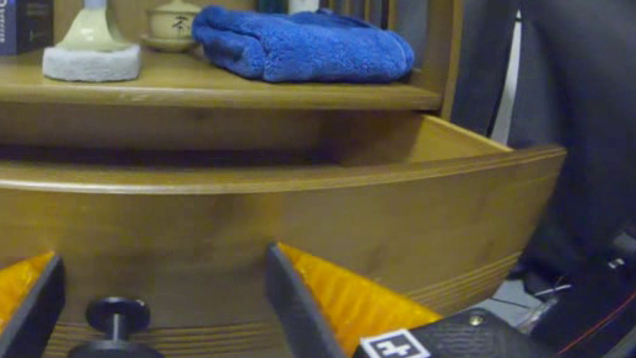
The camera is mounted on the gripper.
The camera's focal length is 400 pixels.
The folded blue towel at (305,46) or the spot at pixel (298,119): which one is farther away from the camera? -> the spot at pixel (298,119)
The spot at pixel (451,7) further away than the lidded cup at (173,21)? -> no
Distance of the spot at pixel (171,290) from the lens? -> 15.1 cm
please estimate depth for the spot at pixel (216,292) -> 16.0 cm
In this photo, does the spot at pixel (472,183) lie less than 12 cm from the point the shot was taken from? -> no
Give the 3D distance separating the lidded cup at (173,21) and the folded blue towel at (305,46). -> 22.3 cm
